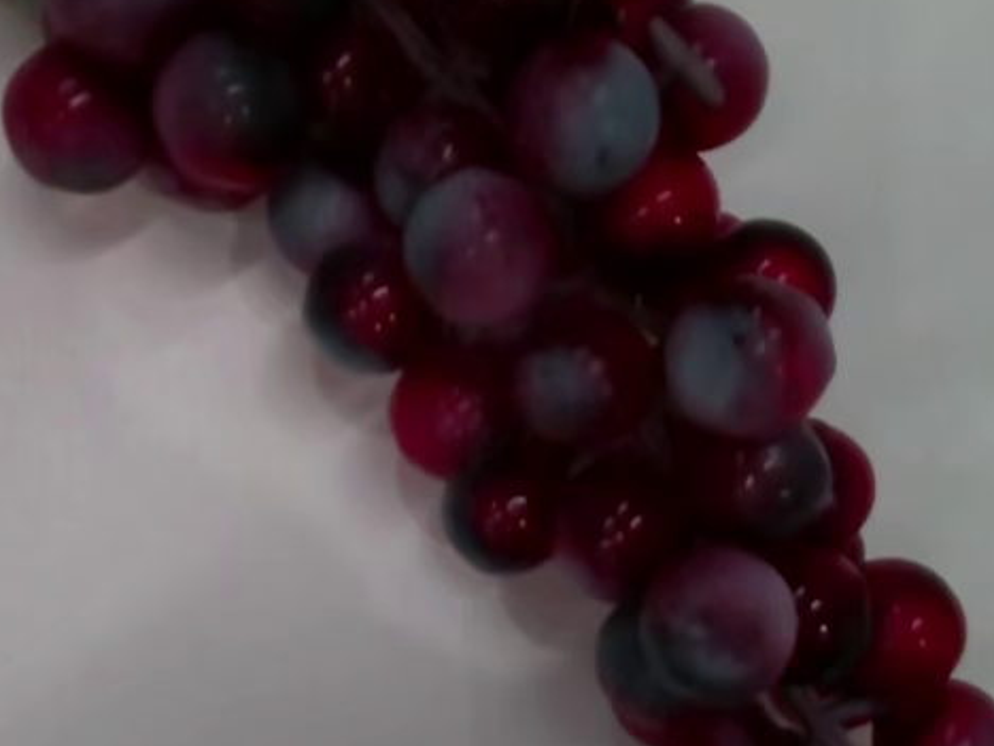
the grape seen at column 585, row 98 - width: 2 cm
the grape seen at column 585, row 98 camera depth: 15 cm
